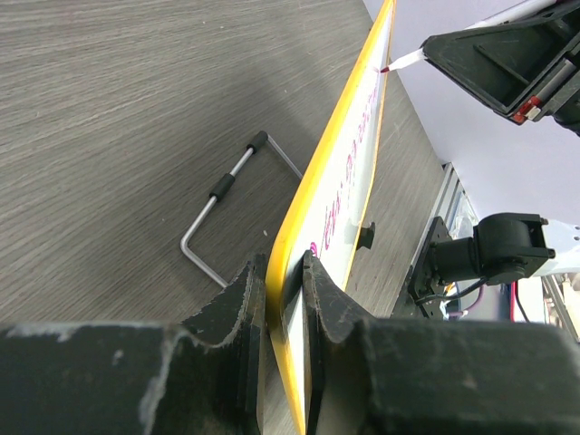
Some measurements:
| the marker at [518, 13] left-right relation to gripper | Right. |
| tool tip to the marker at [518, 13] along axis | 197 millimeters. |
